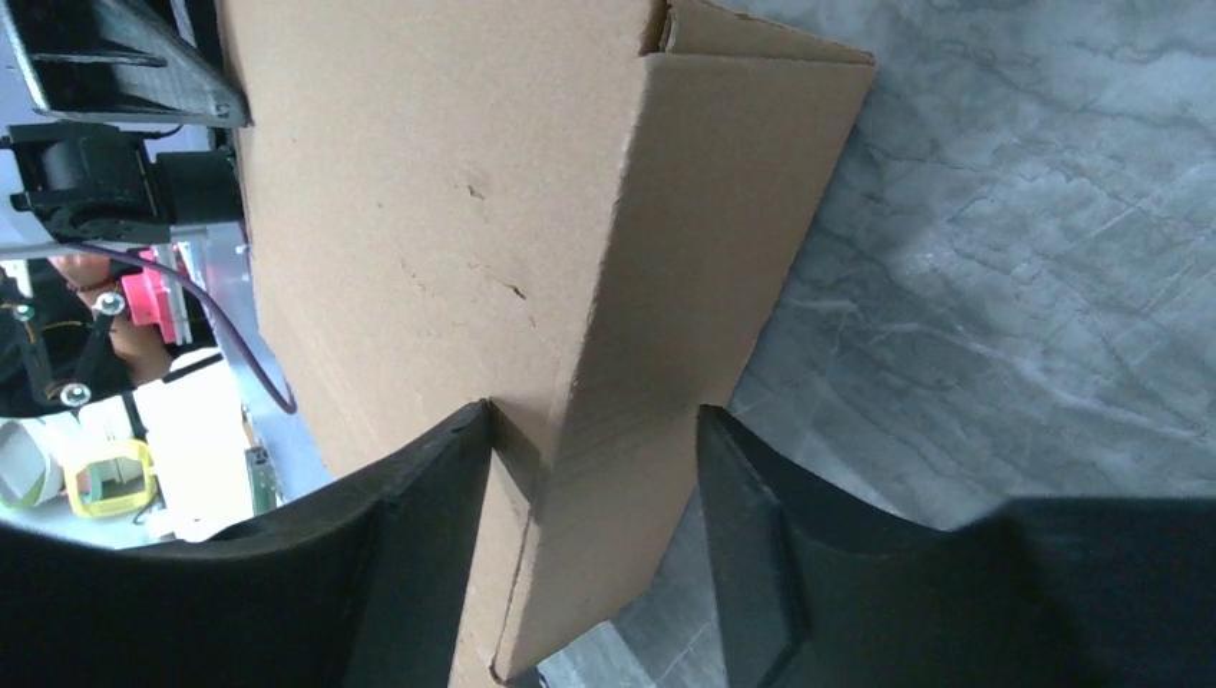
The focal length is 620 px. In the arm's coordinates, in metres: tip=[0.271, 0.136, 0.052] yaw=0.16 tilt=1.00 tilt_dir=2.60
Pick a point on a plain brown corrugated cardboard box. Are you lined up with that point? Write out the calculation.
Plain brown corrugated cardboard box: pixel (538, 165)
Where the gripper would land if it went straight down: (595, 419)
Offset right in the image ≈ 0.011 m (measured parallel to the ground, though from here the point appears left of the landing spot)
Offset up in the image ≈ 0.059 m
Image right, in the arm's axes = (cos(yaw), sin(yaw)) = (cos(0.16), sin(0.16)) = (0.987, 0.159)
Image up, in the arm's axes = (-sin(yaw), cos(yaw)) = (-0.159, 0.987)
Move = offset right × image right + offset up × image up = 0.011 × (0.987, 0.159) + 0.059 × (-0.159, 0.987) = (0.001, 0.060) m
Target = tip + move = (0.271, 0.136) + (0.001, 0.060) = (0.272, 0.196) m
Distance to move = √(0.001² + 0.060²) = 0.060 m
Lined up (within 0.02 m)? 0.060 ≥ 0.02, so no
